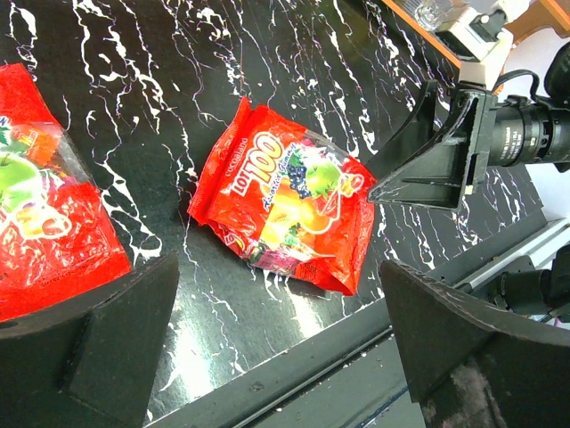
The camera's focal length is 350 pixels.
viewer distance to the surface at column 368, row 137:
48.1 cm
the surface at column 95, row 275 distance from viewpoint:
23.4 cm
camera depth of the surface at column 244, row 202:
30.6 cm
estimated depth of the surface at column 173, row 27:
37.9 cm
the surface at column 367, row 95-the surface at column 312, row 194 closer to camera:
the surface at column 312, row 194
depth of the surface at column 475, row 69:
28.5 cm
